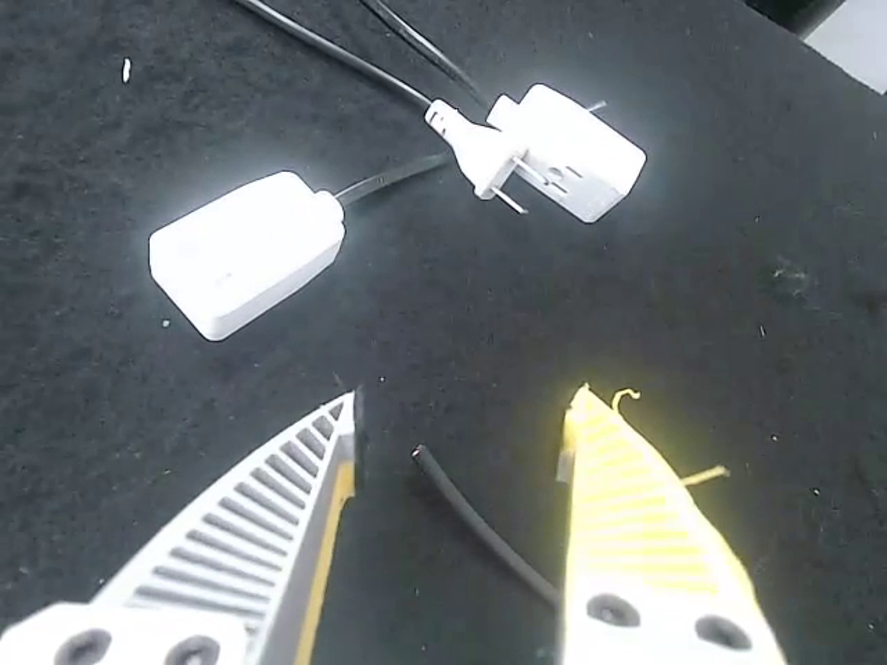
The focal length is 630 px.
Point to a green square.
not in view
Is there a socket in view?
yes
